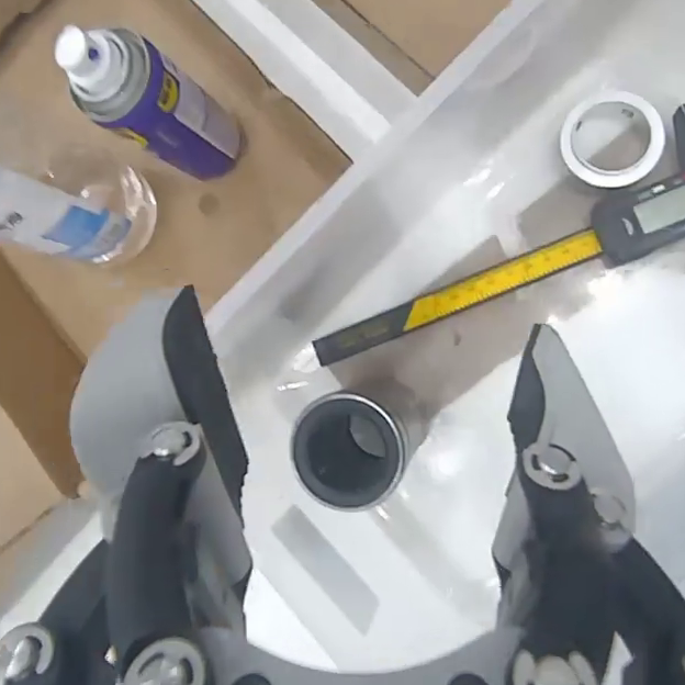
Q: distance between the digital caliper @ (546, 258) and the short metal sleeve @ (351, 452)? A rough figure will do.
about 14 centimetres

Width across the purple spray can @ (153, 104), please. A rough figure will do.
about 4 centimetres

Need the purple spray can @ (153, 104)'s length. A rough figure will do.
about 11 centimetres

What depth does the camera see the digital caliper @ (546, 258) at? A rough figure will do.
about 27 centimetres

